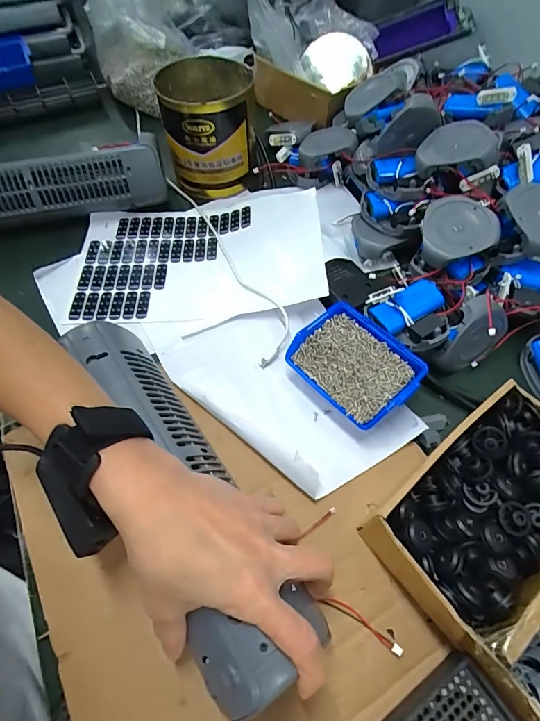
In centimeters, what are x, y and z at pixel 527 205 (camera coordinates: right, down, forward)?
(26.3, -15.8, 40.9)

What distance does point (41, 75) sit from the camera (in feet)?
1.99

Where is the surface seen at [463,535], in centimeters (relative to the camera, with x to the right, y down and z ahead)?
(14.1, 12.7, 29.1)

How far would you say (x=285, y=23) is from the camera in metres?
0.62

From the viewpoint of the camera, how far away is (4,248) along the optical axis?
1.649 ft

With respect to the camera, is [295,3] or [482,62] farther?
[295,3]

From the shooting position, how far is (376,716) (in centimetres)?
27.1

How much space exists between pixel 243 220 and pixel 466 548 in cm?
41.5

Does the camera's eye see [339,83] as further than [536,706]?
Yes

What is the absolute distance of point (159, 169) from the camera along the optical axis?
1.614ft

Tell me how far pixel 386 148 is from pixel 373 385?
0.30 m

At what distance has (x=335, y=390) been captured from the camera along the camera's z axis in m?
0.37

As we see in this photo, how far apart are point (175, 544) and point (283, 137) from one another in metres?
0.53

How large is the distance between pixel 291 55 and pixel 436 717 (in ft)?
2.81

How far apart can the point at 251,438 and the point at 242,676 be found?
0.17 m

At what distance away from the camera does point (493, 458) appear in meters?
0.31

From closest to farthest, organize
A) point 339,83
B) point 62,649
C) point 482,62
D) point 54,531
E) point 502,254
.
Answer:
point 62,649
point 54,531
point 502,254
point 482,62
point 339,83

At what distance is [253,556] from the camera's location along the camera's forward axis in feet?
0.78

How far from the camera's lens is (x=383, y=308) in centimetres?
39.4

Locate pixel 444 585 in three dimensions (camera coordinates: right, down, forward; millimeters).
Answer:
(117, 151, 269)

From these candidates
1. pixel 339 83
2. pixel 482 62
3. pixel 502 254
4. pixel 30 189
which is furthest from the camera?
pixel 339 83

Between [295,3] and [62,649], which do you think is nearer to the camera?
[62,649]

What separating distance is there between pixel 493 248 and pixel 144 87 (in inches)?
20.93
